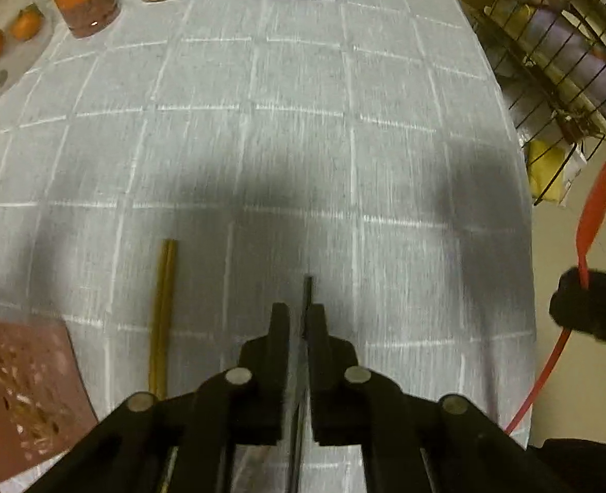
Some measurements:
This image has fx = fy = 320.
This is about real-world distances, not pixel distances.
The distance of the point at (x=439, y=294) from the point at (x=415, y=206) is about 57 mm.
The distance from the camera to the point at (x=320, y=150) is 192 mm.
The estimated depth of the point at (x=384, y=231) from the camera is 184 mm.
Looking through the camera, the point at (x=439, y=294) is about 178 mm away.
